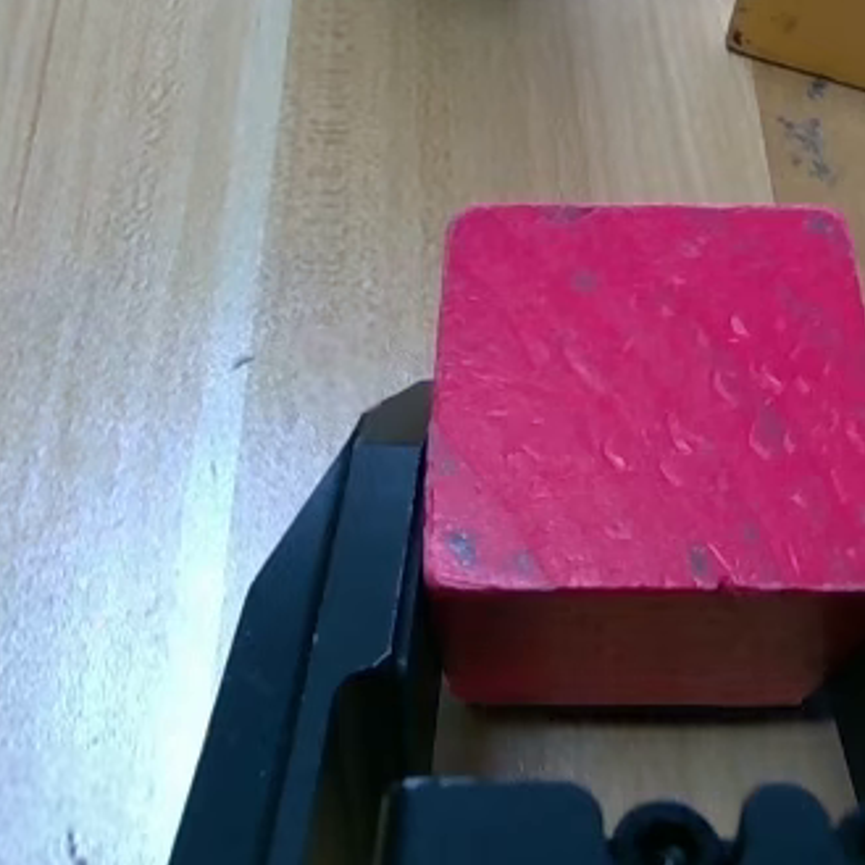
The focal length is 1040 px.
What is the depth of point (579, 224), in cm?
10.4
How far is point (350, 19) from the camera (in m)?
0.182
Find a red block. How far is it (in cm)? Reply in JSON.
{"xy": [663, 500], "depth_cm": 9.0}
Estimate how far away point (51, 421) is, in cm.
14.2
